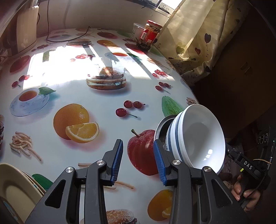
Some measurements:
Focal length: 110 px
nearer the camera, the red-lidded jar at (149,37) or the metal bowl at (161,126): The metal bowl
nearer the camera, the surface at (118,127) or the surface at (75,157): The surface at (75,157)
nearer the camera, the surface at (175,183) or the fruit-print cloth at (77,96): The surface at (175,183)
